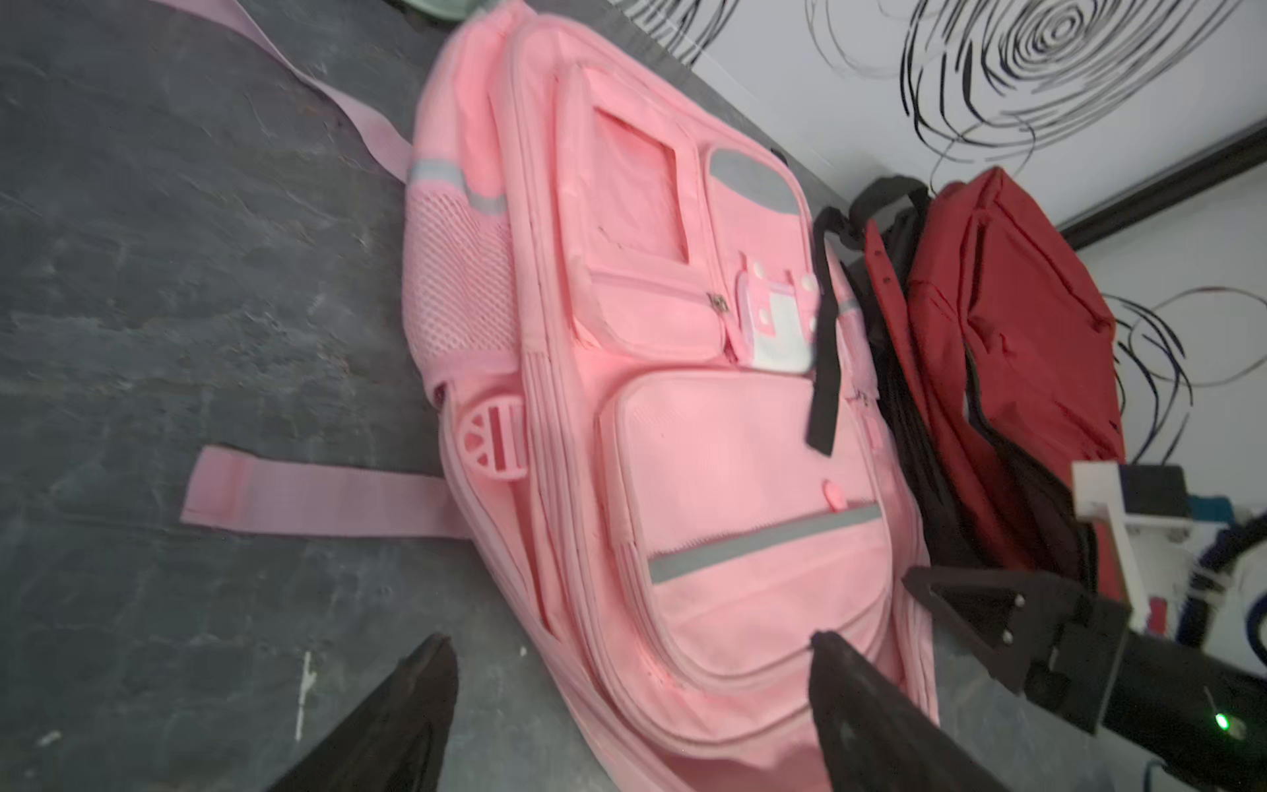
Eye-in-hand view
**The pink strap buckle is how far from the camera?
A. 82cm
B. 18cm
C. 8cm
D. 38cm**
B.

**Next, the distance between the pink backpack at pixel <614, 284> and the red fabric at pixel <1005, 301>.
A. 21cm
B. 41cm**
B.

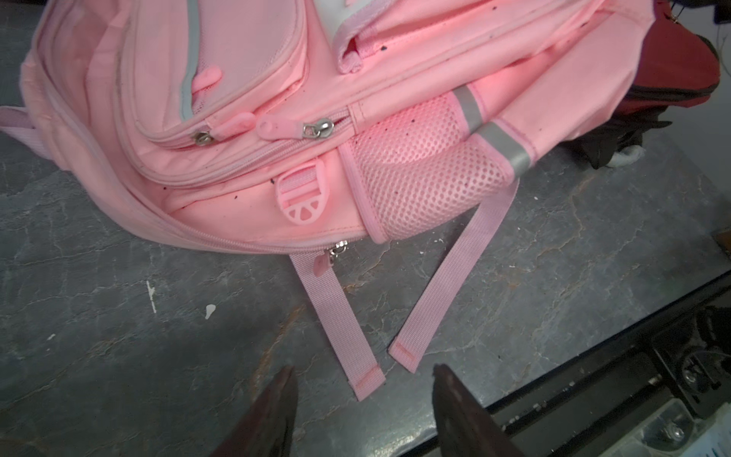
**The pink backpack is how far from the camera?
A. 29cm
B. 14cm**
B.

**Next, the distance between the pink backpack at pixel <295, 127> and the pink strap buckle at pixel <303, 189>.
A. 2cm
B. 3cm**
B.

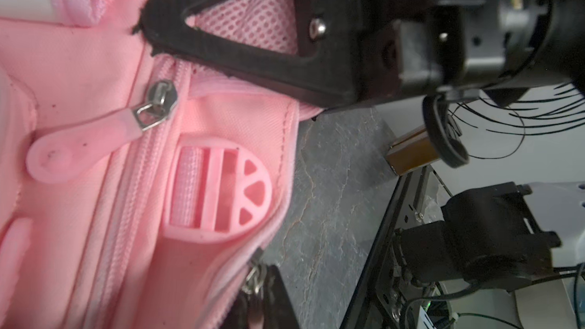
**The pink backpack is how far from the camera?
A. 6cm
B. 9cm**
B.

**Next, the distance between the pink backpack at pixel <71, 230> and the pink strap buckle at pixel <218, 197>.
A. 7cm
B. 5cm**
B.

